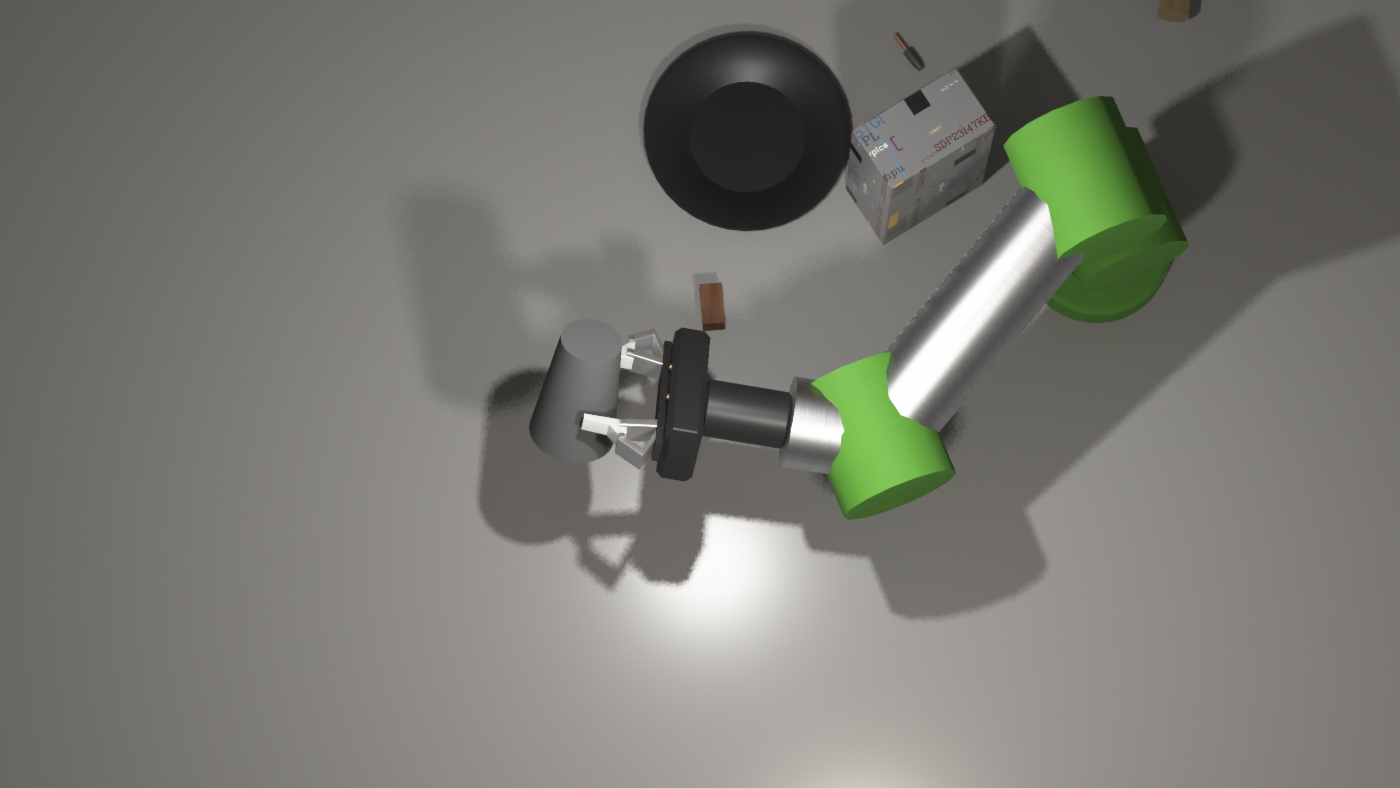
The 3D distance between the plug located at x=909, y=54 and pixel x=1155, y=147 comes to 22 centimeters.
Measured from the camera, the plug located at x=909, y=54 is 302 centimeters away.
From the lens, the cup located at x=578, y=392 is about 272 centimeters away.
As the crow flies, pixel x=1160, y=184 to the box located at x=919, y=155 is 20 centimeters.
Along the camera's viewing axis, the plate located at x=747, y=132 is 301 centimeters out.
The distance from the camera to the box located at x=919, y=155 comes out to 283 centimeters.
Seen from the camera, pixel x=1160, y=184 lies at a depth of 284 centimeters.
